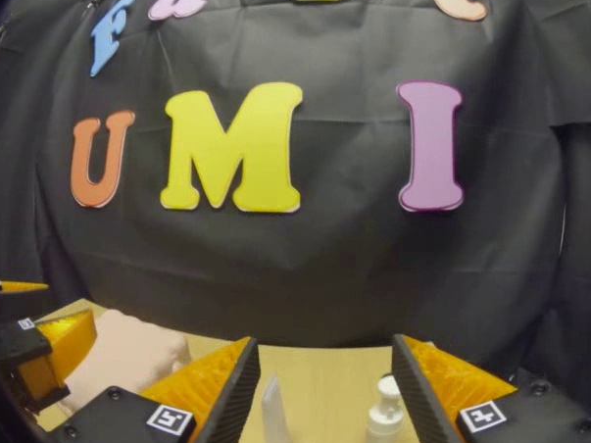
What's the depth to pixel x=211, y=93? Tell me briefly. Answer: Somewhere near 749 millimetres.
Work out how far pixel x=135, y=149 is from the camera's viewpoint. Tell me briefly. Answer: Close to 810 millimetres.
Is pixel x=179, y=268 less than 400 millimetres from the camera? Return a boolean. Answer: false
For this image, determine the depth of pixel x=447, y=7. Tell me briefly. Answer: Somewhere near 637 millimetres.
Give the depth of pixel x=265, y=187 relative to the camera. Tell me briefly. Answer: 744 millimetres from the camera.
distance camera pixel x=351, y=315
Answer in a sentence. Answer: Pixel x=351, y=315 sits about 757 millimetres away.
What's the depth to pixel x=90, y=82? Tell me briefly. Answer: Roughly 821 millimetres from the viewpoint.
What is the distance between pixel x=135, y=149 and pixel x=265, y=187, measured point to point? Answer in a sentence. Answer: It comes to 414 millimetres.
